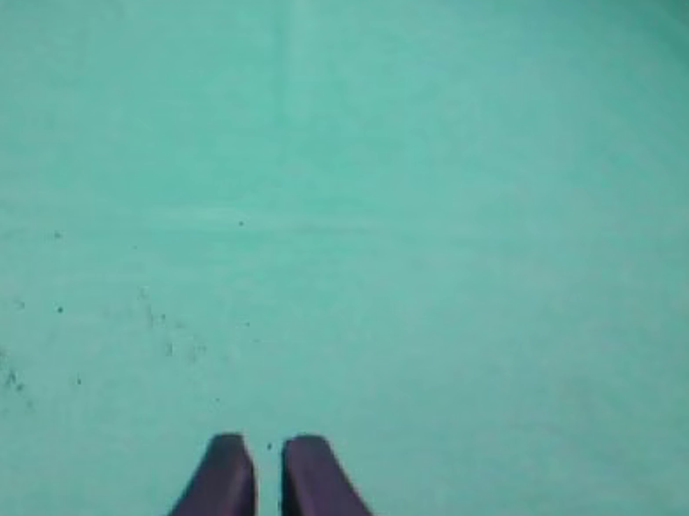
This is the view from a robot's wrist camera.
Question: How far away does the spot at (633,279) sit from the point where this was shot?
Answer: 37.4 cm

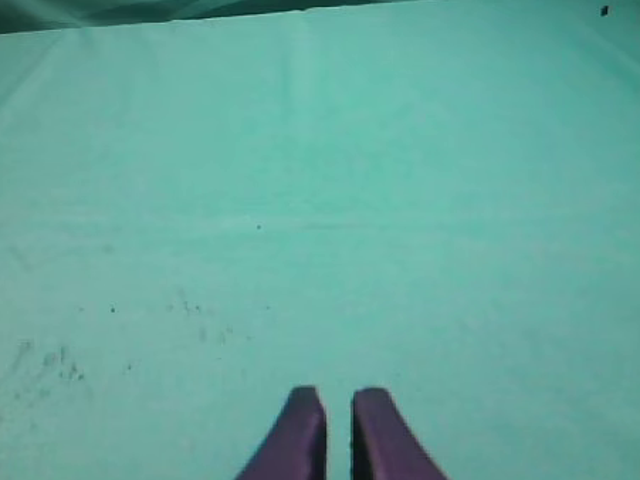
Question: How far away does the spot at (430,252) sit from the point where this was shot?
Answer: 37.3 cm

